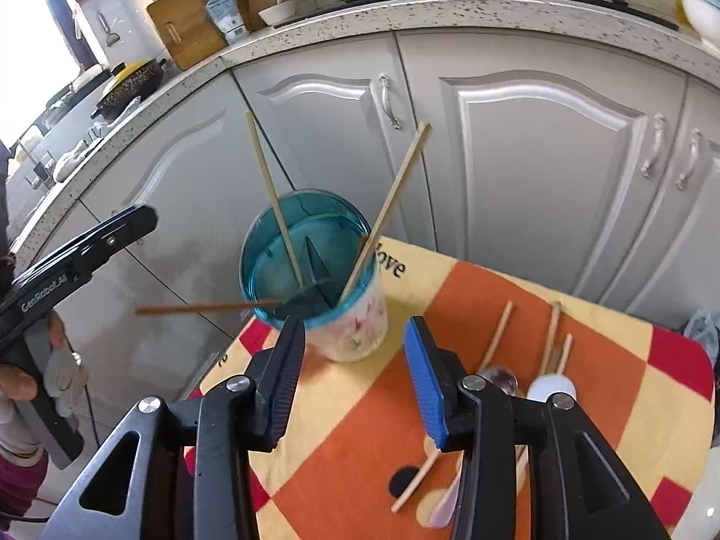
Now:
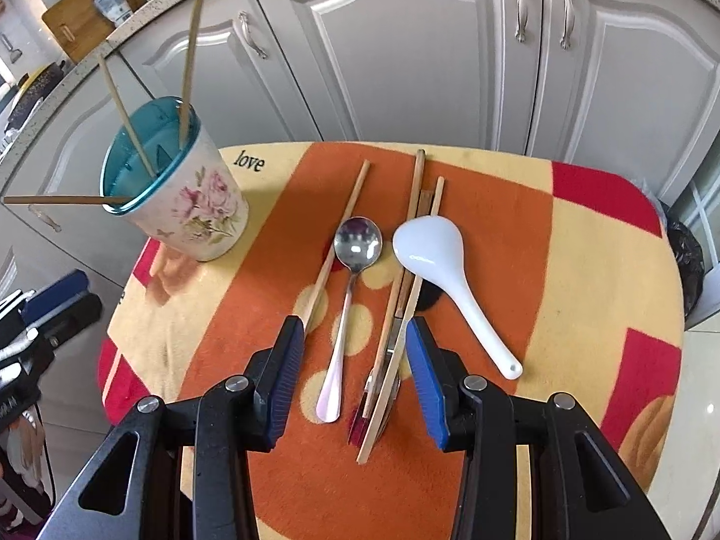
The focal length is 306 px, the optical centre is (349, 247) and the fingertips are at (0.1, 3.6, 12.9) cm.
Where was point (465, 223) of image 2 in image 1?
[580, 383]
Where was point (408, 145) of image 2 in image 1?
[545, 289]
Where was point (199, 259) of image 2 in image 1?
[329, 357]
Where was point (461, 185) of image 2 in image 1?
[584, 344]
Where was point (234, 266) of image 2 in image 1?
[369, 377]
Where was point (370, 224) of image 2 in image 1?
[512, 377]
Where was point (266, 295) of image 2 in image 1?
[401, 416]
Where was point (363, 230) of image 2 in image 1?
[506, 383]
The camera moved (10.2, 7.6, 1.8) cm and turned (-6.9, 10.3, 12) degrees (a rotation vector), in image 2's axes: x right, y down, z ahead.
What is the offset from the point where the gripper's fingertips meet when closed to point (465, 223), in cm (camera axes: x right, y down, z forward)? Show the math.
In image 1: (580, 383)
Lens distortion: too large to triangulate
Depth ≈ 23.8 cm
Right of the camera ≈ 9.5 cm
Down from the camera ≈ -2.0 cm
Offset = (right, down, depth) - fingertips = (9.5, -2.0, 23.8) - (0.1, 3.6, 12.9) = (9.4, -5.6, 10.9) cm
Is that point where the fingertips would close? no
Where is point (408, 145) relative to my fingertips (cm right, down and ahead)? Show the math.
In image 1: (545, 289)
Lens distortion: too large to triangulate
Depth ≈ 29.9 cm
Right of the camera ≈ 6.1 cm
Down from the camera ≈ -10.6 cm
Offset = (right, down, depth) - fingertips = (6.1, -10.6, 29.9) - (0.1, 3.6, 12.9) = (6.0, -14.2, 17.0) cm
Is that point where the fingertips would close? no
